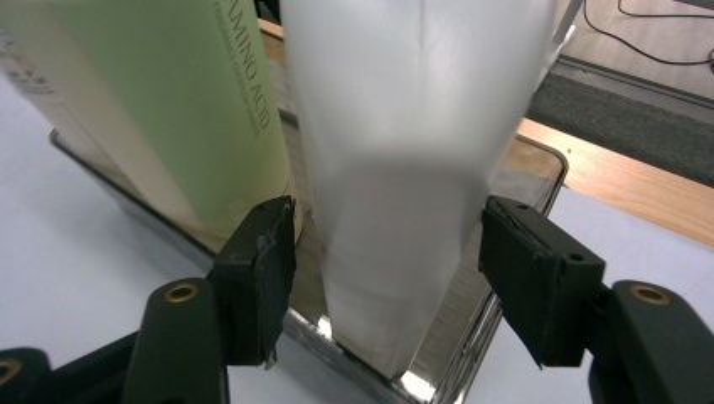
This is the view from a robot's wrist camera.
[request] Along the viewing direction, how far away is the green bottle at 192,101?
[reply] 126 millimeters.
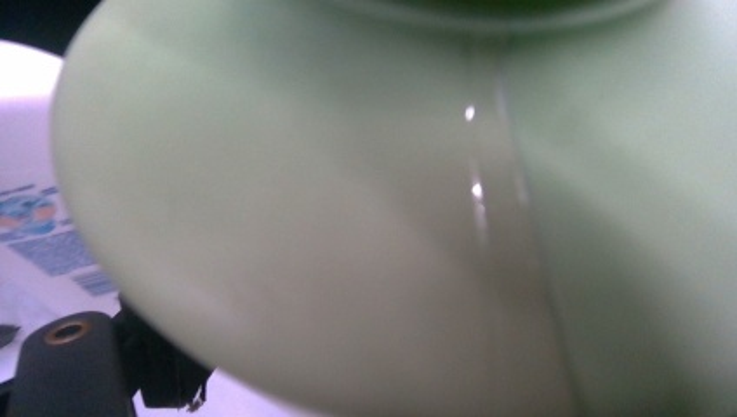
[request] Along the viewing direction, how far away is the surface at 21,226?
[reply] 195 millimeters.
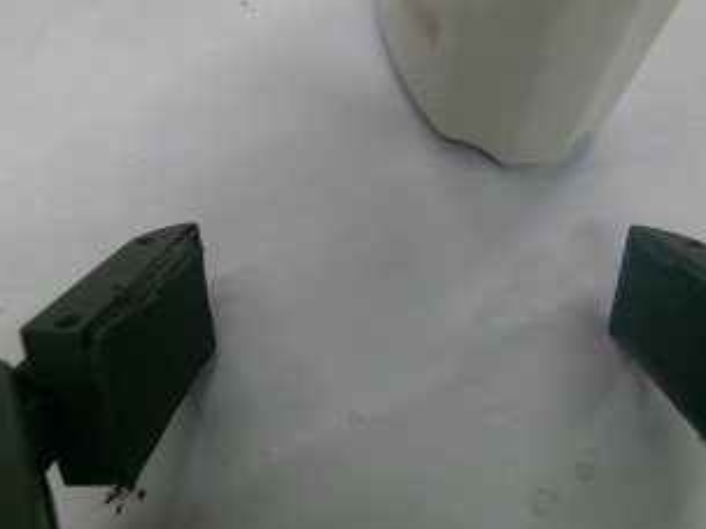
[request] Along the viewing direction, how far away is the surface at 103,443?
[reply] 65 millimeters.
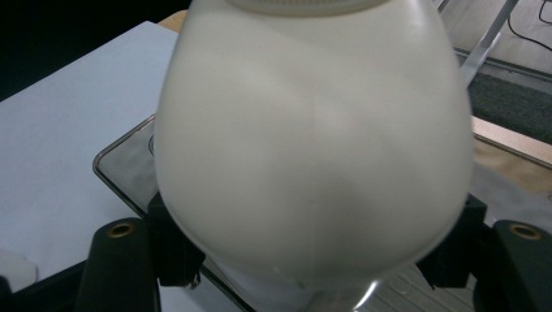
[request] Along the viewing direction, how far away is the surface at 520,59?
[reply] 1266 millimeters.
